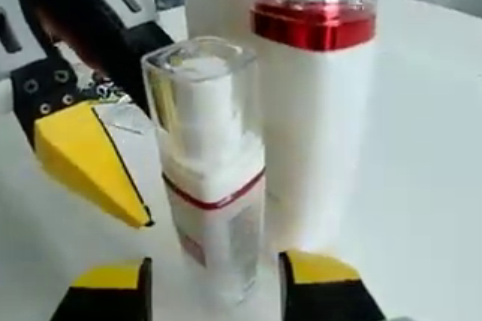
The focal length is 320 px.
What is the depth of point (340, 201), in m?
0.127
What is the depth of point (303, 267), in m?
0.096
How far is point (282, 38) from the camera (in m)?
0.095
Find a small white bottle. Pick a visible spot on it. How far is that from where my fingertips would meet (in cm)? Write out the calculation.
Where the fingertips would meet: at (242, 246), depth ~ 12.8 cm
Small white bottle: at (199, 80), depth ~ 7.5 cm
Ahead = object depth - fingertip depth = 7.5 - 12.8 = -5.3 cm
Right of the fingertips ~ -1.5 cm
Down from the fingertips ~ -6.4 cm
Total distance = sqrt(ahead**2 + right**2 + down**2) = sqrt((-5.3)**2 + (-1.5)**2 + (-6.4)**2) = 8.4 cm
